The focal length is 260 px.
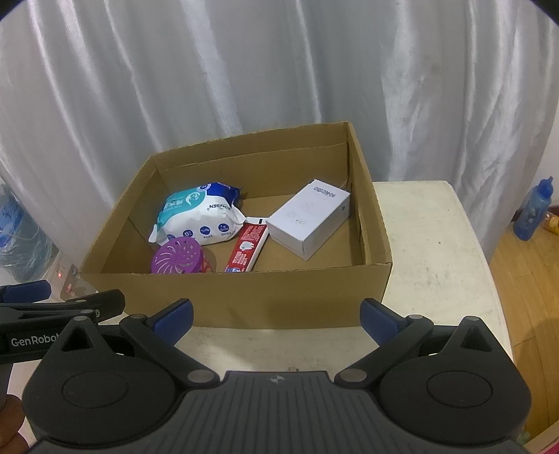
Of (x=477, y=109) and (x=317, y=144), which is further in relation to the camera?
(x=477, y=109)

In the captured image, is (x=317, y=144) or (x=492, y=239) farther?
(x=492, y=239)

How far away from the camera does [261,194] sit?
15.52 inches

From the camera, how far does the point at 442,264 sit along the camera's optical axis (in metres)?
0.272

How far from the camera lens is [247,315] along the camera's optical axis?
23.1 centimetres

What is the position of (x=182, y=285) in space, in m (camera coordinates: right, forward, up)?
(-0.084, 0.199, -0.037)

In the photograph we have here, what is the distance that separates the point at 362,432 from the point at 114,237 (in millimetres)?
331

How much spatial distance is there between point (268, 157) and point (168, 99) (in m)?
0.238

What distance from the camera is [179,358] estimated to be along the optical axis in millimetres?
62

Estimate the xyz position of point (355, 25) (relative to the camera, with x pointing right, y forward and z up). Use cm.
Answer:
(11.3, 28.9, 33.6)

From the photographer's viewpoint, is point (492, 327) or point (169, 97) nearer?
point (492, 327)

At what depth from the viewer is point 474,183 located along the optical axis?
20.48 inches

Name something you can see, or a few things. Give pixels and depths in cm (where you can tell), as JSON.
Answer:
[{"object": "red toothpaste tube", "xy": [246, 253], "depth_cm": 31.3}, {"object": "purple round slotted container", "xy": [178, 258], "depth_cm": 28.3}, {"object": "blue bottle", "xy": [533, 210]}, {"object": "white carton", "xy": [309, 218], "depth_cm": 30.7}, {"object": "open cardboard box", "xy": [245, 297], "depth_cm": 20.2}, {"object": "white table", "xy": [430, 251], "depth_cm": 28.7}]

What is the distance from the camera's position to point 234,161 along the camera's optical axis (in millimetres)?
352

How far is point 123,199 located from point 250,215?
7.33 inches

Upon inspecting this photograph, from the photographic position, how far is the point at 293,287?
7.35 inches

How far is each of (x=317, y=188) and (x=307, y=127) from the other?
8.1 centimetres

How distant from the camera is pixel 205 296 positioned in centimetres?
20.9
